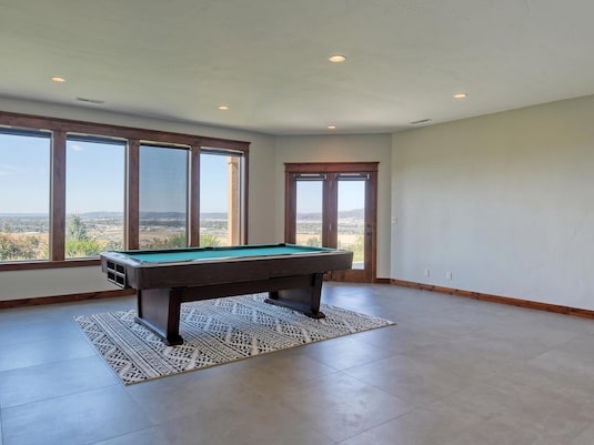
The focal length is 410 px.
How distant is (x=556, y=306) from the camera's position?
5725mm

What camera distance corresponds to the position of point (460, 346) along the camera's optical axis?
4117 mm

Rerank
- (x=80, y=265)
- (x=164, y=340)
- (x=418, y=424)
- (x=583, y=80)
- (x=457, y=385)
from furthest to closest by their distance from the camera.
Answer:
(x=80, y=265) → (x=583, y=80) → (x=164, y=340) → (x=457, y=385) → (x=418, y=424)

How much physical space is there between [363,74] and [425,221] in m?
3.58

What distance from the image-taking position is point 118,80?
452cm

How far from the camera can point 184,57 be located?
388 centimetres

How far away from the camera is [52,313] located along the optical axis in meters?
4.98

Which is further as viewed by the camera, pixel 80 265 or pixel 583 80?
pixel 80 265

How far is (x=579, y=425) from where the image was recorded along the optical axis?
2637mm

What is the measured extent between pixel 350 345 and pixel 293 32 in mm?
2916

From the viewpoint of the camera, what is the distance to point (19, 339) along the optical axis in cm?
394

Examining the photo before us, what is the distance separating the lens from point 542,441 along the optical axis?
2.44 meters

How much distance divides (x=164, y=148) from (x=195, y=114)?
2.88ft

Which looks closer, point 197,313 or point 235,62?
point 235,62

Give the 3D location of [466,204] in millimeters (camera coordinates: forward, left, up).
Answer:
(6697, -2713, 284)

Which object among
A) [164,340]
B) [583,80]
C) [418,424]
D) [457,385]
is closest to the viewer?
[418,424]

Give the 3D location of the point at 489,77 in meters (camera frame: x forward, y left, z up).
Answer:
(4.57, -2.09, 1.59)

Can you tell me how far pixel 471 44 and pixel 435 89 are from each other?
1338mm

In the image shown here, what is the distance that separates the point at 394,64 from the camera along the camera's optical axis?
13.6 ft

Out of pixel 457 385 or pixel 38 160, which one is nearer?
pixel 457 385

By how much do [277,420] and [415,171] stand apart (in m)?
5.78

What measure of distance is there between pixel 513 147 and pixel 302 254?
3.70m

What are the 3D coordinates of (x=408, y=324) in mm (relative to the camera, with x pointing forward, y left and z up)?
(4895, -1305, -1208)
